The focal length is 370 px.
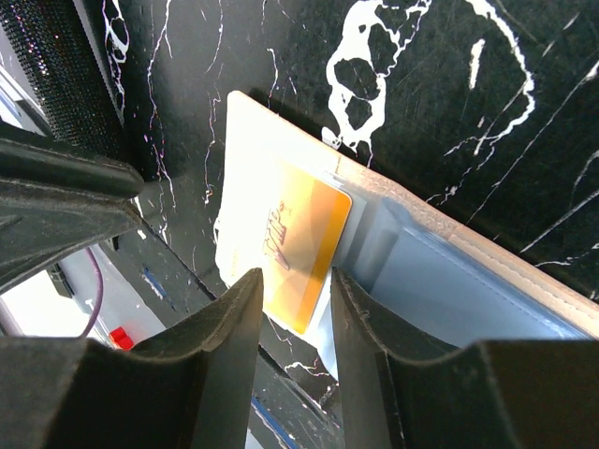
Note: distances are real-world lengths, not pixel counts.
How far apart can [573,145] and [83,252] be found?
558 millimetres

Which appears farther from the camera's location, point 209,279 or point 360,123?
point 209,279

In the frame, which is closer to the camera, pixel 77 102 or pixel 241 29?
pixel 241 29

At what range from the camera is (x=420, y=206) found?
11.3cm

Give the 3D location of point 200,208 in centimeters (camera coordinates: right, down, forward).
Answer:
(-5.9, -1.2, 21.8)

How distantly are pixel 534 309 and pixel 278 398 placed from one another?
20.9cm

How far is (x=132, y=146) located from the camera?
0.245m

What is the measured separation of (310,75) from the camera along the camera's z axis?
12.5 cm

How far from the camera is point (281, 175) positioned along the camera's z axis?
0.478 ft

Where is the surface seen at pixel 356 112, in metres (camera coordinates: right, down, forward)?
(0.018, -0.038, 0.119)

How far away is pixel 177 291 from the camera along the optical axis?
1.020ft

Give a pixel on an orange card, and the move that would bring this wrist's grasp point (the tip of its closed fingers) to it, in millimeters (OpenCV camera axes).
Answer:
(299, 238), offset (1, -15, 2)

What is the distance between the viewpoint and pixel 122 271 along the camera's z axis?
40.5 cm

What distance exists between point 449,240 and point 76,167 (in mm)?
126

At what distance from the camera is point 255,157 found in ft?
0.499

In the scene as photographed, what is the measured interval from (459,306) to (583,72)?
68 millimetres

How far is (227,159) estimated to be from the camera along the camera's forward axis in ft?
0.546

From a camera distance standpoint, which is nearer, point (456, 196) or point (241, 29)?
point (456, 196)
